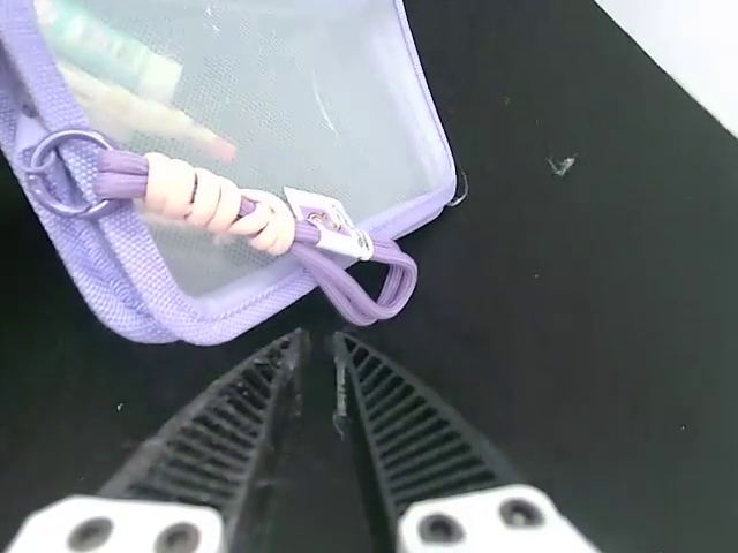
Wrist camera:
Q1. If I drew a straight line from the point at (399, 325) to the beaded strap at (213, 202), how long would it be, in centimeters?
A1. 13.0 cm

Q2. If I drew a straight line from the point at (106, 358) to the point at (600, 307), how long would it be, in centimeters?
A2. 27.0 cm

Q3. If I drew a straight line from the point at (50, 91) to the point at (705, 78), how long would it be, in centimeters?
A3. 46.1 cm

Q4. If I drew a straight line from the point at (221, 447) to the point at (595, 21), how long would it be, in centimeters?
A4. 40.5 cm

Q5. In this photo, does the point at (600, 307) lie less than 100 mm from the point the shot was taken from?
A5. no

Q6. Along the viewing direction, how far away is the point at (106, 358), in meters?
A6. 0.195 m

